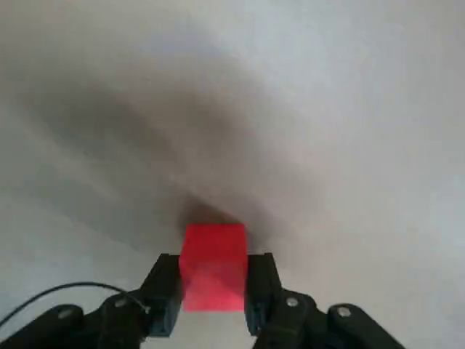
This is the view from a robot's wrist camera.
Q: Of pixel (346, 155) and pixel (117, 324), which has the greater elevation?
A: pixel (117, 324)
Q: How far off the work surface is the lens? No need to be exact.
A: 0.15 meters
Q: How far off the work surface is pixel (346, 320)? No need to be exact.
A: 0.09 meters
